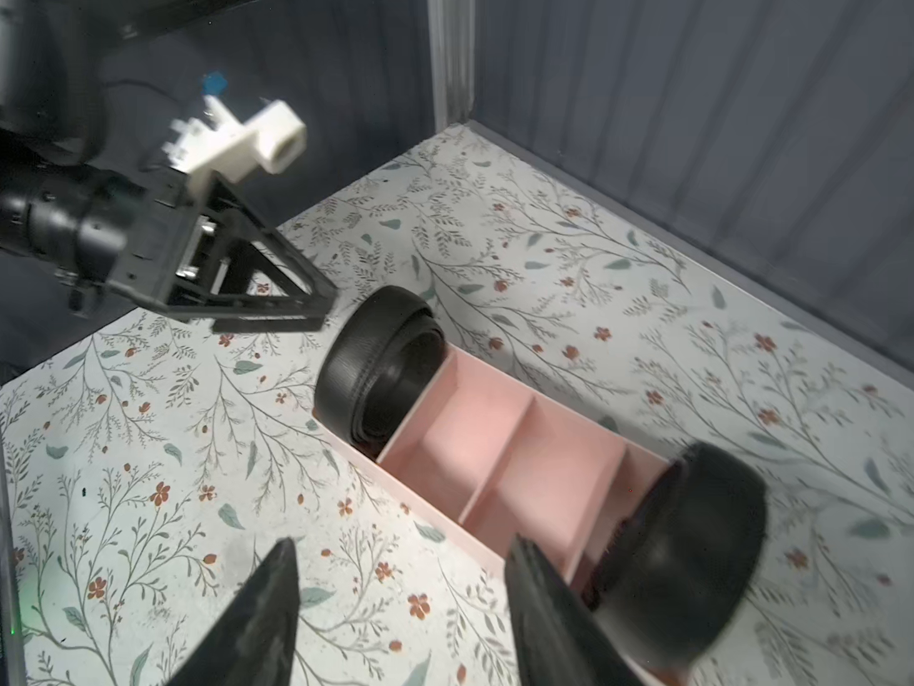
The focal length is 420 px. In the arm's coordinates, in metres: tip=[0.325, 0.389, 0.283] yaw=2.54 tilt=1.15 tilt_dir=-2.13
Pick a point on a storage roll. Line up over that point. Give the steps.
Storage roll: at (348, 363)
Spot straight below the gripper: (448, 652)
Gap right in the picture ~ -0.058 m
Gap up in the picture ~ 0.147 m
Picture right, in the arm's axes = (cos(yaw), sin(yaw)) = (cos(2.54), sin(2.54)) = (-0.824, 0.566)
Picture up, in the arm's axes = (-sin(yaw), cos(yaw)) = (-0.566, -0.824)
Move = gap right * picture right + gap up * picture up = -0.058 * (-0.824, 0.566) + 0.147 * (-0.566, -0.824) = (-0.035, -0.154) m
Target = tip + move = (0.325, 0.389) + (-0.035, -0.154) = (0.290, 0.235) m
Distance to move = sqrt((-0.035)**2 + (-0.154)**2) = 0.158 m
Lined up already (within 0.02 m)? 0.158 >= 0.02, so no
